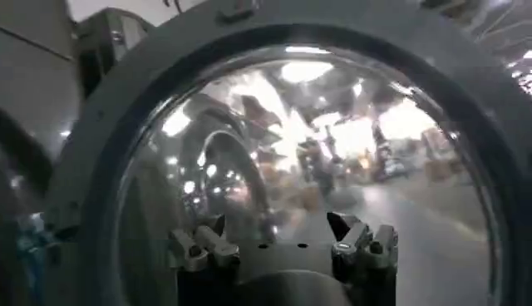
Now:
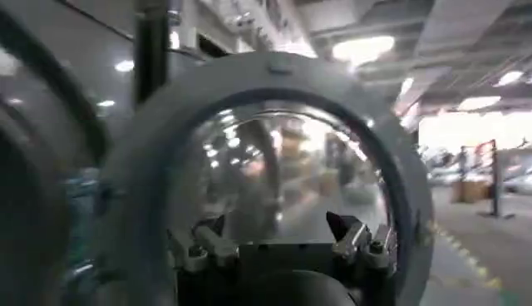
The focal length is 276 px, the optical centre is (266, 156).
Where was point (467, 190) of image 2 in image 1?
[438, 168]
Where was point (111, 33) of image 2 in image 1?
[44, 55]
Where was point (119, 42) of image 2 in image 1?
[56, 65]
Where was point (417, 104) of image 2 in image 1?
[372, 103]
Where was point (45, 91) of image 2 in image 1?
out of view
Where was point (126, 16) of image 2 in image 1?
[60, 37]
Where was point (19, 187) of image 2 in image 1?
out of view
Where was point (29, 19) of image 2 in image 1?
out of view
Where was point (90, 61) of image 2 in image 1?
[21, 85]
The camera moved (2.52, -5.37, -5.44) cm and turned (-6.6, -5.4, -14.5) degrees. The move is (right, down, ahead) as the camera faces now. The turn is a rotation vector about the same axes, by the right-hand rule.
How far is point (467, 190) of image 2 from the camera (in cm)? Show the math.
Same point in image 1: (438, 168)
Lens distortion: small
With the camera's turn undone = (438, 168) rotated by (6.6, 5.4, 14.5) degrees = (470, 185)
Parallax in y = 185 − 190 = -5 px, too small to triangulate
Depth ≈ 448.8 cm
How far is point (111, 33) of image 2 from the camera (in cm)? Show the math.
Same point in image 1: (44, 55)
Lens distortion: small
With the camera's turn undone = (44, 55) rotated by (6.6, 5.4, 14.5) degrees = (107, -25)
Parallax in y = -25 − 33 = -58 px
Pixels from centre = -25 − 156 = -181 px
Depth = (focal length × move down − pixels from centre × move ahead) / parallax = (276 × (-5.37) − (-181) × (-5.44)) / (-58) = (-1482.12 − 984.64) / (-58) = -2466.76 / (-58) = 42.5 cm
